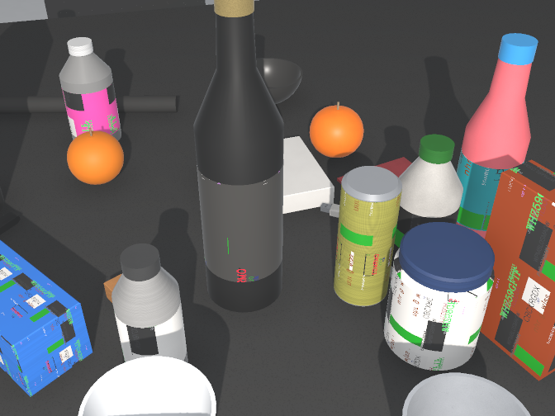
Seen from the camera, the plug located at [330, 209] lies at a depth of 74.4 centimetres.
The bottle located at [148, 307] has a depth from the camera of 50.2 centimetres.
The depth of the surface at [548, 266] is 51.3 centimetres.
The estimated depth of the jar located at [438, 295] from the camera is 51.8 centimetres.
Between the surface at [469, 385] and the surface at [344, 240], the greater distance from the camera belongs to the surface at [344, 240].
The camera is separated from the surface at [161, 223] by 73.8 centimetres.
